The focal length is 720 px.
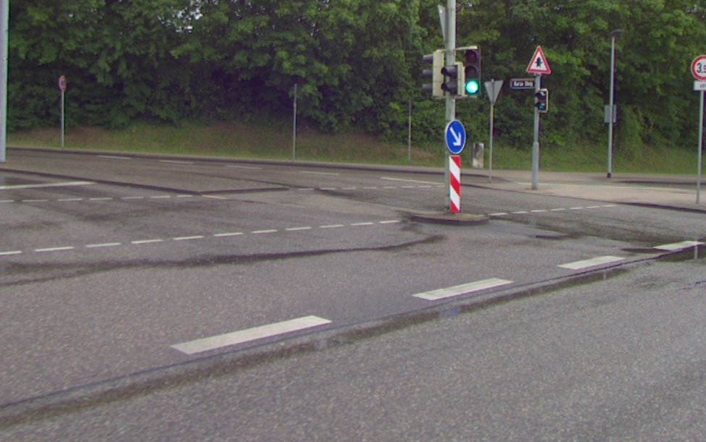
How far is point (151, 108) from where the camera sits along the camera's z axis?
34.4 meters

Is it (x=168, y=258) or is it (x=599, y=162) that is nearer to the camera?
(x=168, y=258)

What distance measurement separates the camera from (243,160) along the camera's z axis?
27.9 metres

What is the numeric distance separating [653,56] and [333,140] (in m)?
17.6

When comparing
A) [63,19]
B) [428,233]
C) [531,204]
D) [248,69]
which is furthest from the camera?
[248,69]

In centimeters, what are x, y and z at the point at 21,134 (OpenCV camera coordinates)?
(-1598, -393, 3277)

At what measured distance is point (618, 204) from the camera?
1759cm

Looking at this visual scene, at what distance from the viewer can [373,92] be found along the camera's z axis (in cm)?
3640

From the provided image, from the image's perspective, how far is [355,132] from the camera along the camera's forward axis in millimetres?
36487

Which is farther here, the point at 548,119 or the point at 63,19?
the point at 548,119

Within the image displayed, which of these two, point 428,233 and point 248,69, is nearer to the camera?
point 428,233

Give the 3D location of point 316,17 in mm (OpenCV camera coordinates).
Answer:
(-1610, -8570, 30789)

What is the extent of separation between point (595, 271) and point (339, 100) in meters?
27.3

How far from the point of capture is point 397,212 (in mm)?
14158

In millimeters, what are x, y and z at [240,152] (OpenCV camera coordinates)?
(-5083, -2930, 31903)

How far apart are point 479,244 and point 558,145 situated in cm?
3068

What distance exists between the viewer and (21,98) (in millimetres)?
32368

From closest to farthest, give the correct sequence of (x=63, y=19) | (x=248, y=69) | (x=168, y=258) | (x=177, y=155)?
(x=168, y=258) < (x=177, y=155) < (x=63, y=19) < (x=248, y=69)

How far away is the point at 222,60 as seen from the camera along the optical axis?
33.4 metres

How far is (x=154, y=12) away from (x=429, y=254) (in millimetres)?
25360

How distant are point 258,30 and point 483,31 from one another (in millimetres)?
11348

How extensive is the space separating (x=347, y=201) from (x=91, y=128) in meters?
22.7

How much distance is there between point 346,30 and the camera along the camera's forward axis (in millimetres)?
30937
